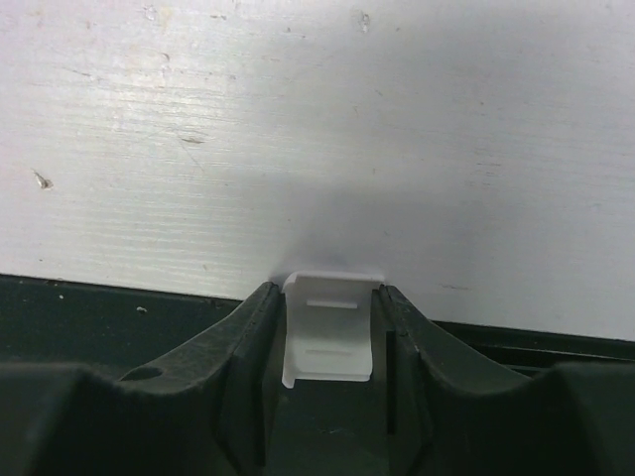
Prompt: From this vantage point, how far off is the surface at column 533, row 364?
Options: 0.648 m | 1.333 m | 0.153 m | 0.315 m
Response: 0.153 m

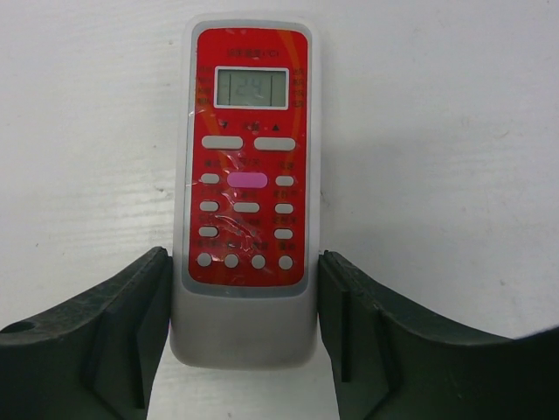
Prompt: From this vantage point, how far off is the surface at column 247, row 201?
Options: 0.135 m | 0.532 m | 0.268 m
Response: 0.135 m

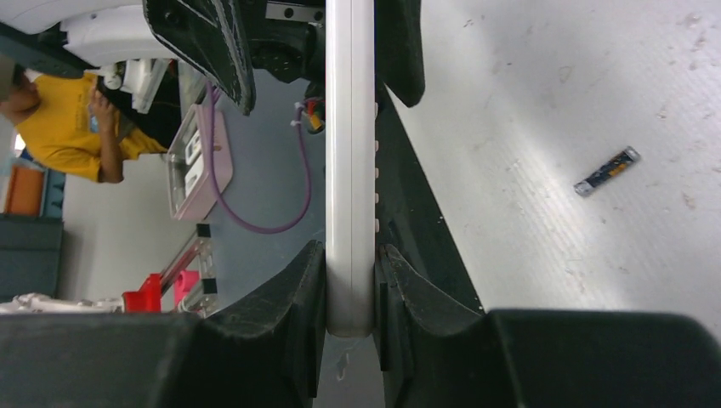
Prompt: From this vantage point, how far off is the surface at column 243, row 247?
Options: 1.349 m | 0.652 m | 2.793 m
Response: 0.652 m

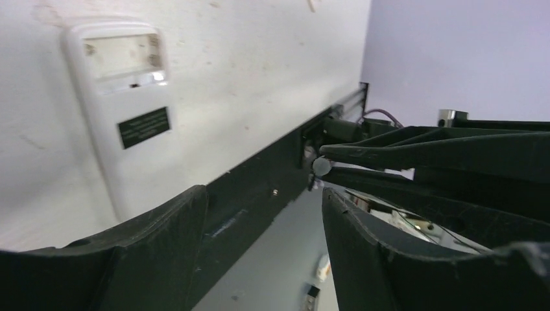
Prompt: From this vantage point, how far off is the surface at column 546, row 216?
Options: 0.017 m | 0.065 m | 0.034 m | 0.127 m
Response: 0.127 m

